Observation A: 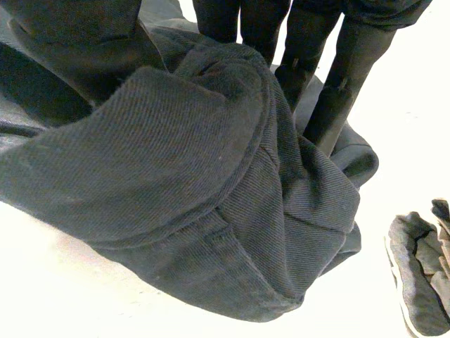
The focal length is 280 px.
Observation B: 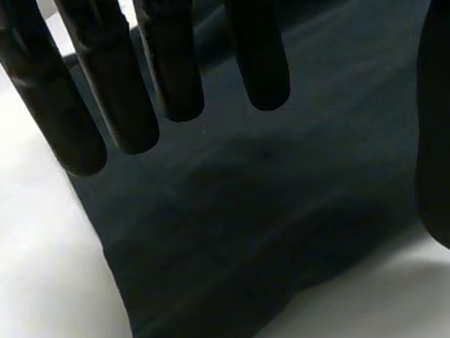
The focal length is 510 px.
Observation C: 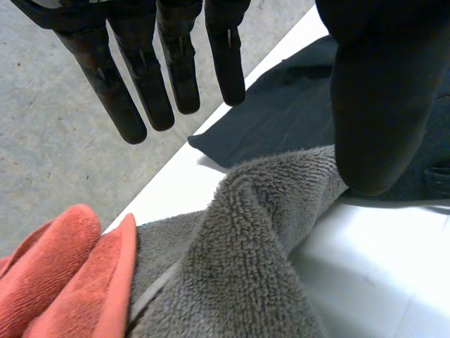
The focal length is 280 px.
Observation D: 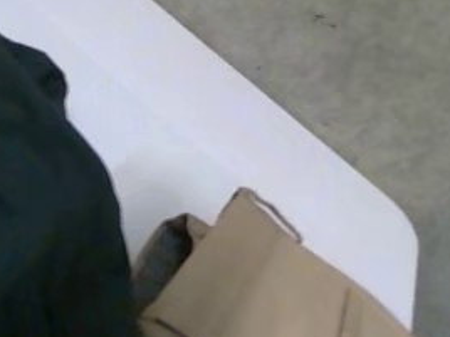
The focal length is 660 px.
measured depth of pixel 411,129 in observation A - 57 centimetres
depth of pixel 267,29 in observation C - 77 centimetres
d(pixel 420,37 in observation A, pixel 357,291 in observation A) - 51 centimetres
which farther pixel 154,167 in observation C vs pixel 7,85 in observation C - Pixel 154,167 in observation C
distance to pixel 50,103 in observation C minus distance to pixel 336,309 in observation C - 36 centimetres
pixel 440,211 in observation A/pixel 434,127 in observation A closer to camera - Pixel 440,211 in observation A
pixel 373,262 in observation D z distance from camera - 66 centimetres
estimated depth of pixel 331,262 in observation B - 14 centimetres
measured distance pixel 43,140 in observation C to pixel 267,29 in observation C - 63 centimetres
